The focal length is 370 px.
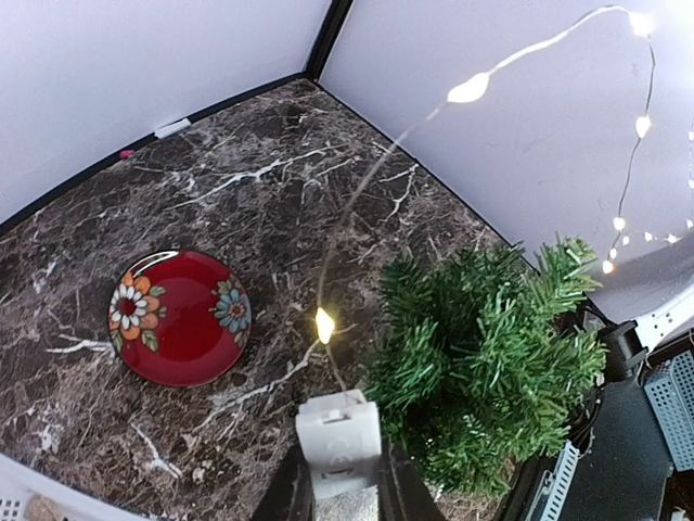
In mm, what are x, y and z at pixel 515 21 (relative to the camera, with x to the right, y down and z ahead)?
(294, -398, 479)

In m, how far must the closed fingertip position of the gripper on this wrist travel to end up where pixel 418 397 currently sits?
0.150

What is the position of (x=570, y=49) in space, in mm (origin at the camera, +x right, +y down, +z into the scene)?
(377, -343, 451)

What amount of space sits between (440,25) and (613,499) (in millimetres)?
911

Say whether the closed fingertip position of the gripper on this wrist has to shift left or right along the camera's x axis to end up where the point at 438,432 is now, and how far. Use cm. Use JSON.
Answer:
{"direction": "right", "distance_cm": 6.4}

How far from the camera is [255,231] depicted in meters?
0.474

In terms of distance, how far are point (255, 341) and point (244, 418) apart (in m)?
0.087

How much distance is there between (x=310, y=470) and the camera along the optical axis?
87mm

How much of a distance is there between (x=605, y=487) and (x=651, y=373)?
0.333m

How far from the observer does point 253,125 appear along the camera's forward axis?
1.886 ft

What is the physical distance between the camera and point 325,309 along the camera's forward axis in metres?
0.453

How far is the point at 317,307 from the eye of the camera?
0.451 m

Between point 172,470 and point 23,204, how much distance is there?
1.278 ft

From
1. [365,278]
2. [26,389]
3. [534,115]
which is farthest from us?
[534,115]

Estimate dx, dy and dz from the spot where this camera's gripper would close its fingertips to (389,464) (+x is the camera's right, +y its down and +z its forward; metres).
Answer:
(0.010, -0.006, -0.014)

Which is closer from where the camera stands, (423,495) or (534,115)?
(423,495)

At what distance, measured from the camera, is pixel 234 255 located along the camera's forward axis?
1.463ft

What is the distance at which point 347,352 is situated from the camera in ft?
1.427

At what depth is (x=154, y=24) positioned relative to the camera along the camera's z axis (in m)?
0.362

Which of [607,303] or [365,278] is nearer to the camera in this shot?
[365,278]

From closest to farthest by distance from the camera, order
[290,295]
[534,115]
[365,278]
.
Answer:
[290,295], [365,278], [534,115]

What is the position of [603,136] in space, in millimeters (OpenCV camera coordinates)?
(453, -214, 498)

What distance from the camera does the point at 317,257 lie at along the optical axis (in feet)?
1.602

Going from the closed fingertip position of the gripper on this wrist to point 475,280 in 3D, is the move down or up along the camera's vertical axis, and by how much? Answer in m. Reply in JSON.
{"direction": "up", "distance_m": 0.042}

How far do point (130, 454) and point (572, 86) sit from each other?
30.96 inches

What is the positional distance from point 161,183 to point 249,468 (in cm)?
36.9

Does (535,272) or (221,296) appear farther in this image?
(535,272)
